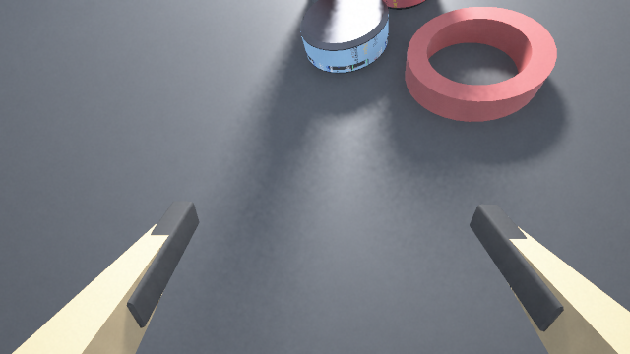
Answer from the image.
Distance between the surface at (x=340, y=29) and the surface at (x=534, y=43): 15.5 centimetres
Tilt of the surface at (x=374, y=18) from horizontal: 1 deg
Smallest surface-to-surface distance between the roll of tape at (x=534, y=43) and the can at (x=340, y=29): 2.6 centimetres
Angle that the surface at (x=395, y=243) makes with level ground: 0 deg
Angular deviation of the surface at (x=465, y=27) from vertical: 0 deg
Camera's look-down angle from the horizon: 61 deg
